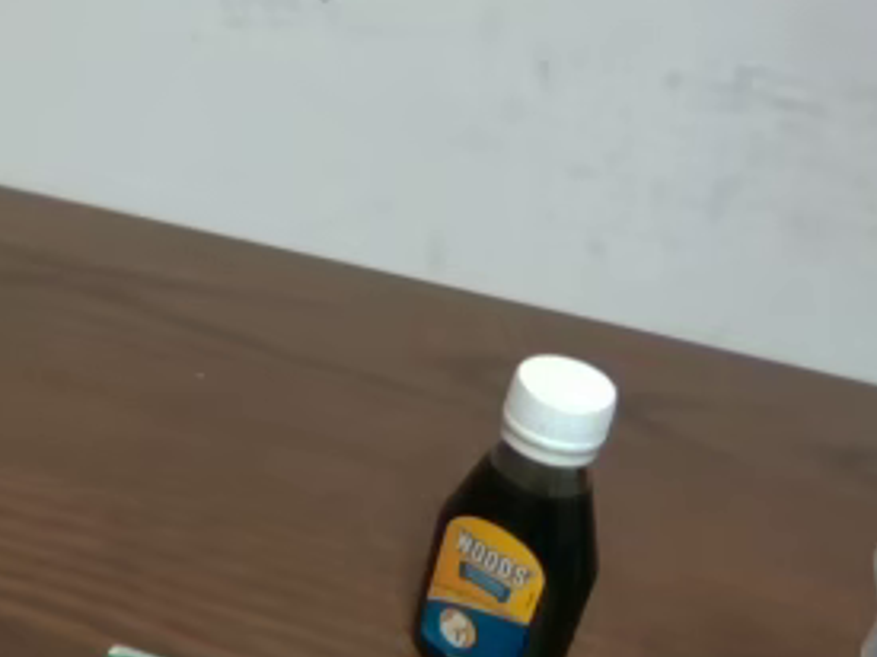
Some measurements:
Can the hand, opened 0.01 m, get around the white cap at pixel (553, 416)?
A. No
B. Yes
A.

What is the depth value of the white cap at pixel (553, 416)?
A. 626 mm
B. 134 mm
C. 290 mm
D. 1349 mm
C.

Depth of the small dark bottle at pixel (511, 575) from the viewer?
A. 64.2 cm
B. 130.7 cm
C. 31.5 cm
C.

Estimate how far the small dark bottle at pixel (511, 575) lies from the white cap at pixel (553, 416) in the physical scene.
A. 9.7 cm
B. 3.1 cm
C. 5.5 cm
C.

